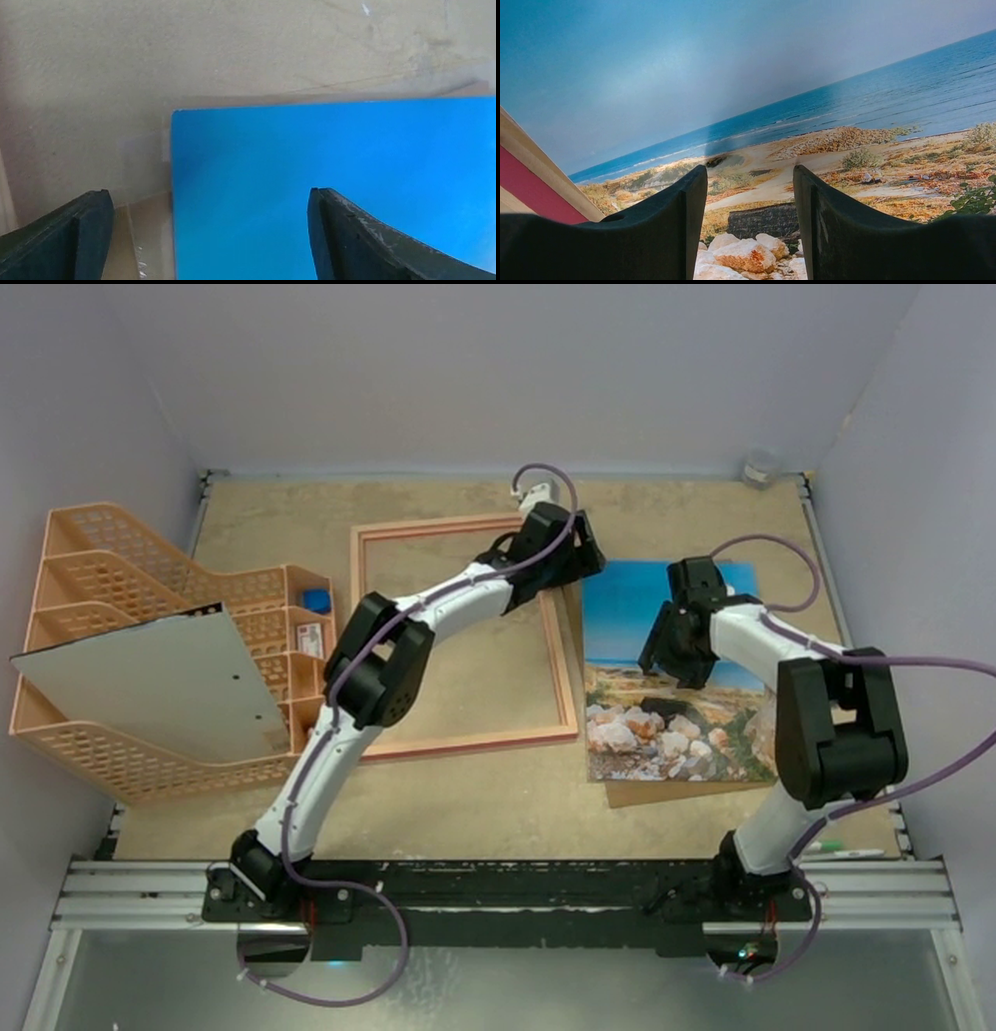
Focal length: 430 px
Of the two, the surface at (408,56) and the surface at (285,197), which one is farther back?
The surface at (408,56).
What distance separates the surface at (471,208) from the camera?
310 millimeters.
What's the distance to the surface at (180,263) from the camera position?
171 millimeters.
Need depth of the surface at (366,239) from the camera.
99 millimeters.
